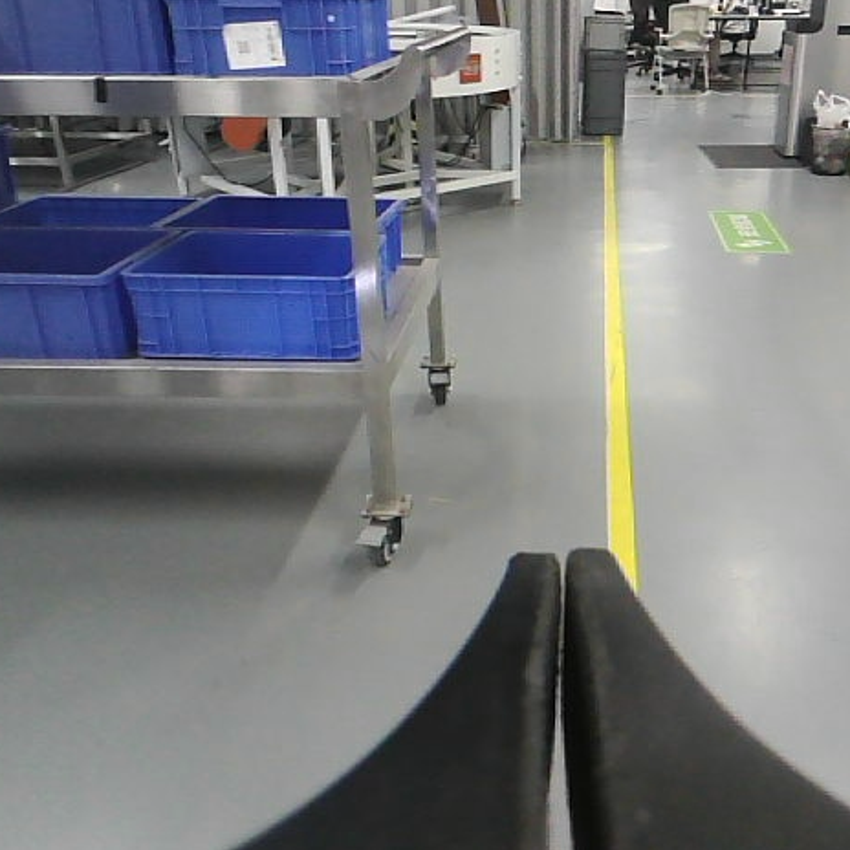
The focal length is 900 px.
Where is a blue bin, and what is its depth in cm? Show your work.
Pixel: (253, 28)
Edge pixels: (173, 28), (387, 28)
Span in pixels = 387 - 173 = 214 px
Physical span ≈ 38.8 cm
Depth = focal length * physical span / span in pixels = 900 * 38.8 / 214 = 163.2 cm
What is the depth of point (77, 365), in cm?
164.3
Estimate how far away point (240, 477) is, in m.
2.075
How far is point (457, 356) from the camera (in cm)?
275.6
